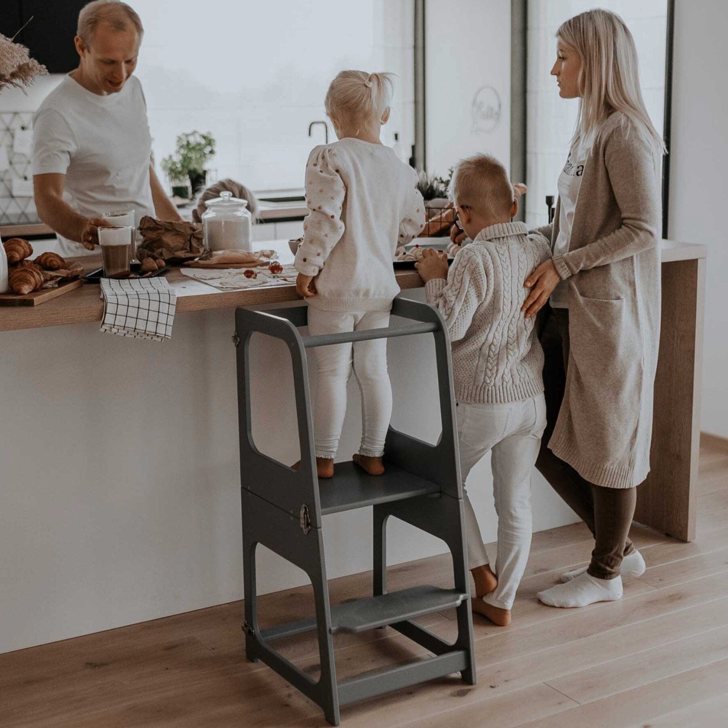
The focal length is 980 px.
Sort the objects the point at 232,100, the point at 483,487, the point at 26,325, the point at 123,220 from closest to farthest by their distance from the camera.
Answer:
the point at 26,325 → the point at 123,220 → the point at 483,487 → the point at 232,100

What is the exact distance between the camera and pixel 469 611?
2174 mm

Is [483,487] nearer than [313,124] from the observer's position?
Yes

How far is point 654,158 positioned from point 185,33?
3066mm

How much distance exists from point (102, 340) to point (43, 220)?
2.18ft

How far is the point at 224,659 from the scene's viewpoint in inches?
90.9

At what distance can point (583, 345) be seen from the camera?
2.38 metres

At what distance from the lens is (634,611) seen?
8.23ft

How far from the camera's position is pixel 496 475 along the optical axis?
8.00 ft

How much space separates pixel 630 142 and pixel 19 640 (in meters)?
1.83

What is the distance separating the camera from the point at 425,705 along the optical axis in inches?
82.8

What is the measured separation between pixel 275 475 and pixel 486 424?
0.53 meters

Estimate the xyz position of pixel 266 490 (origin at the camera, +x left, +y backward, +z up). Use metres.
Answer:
(0.21, -2.16, -0.28)

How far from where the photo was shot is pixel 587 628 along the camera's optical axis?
2.43 m

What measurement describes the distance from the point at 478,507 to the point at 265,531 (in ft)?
2.90

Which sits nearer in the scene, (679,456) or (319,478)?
(319,478)

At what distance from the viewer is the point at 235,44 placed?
4.81 m

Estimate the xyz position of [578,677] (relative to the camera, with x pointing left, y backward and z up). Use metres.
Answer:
(-0.48, -2.20, -0.70)

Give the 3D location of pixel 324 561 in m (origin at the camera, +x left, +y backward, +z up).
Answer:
(0.08, -1.95, -0.39)

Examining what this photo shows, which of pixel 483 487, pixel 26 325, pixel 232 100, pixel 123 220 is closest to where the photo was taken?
pixel 26 325

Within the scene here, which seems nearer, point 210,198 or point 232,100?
point 210,198

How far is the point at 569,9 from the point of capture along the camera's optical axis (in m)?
4.46

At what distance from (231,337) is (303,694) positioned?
868 mm
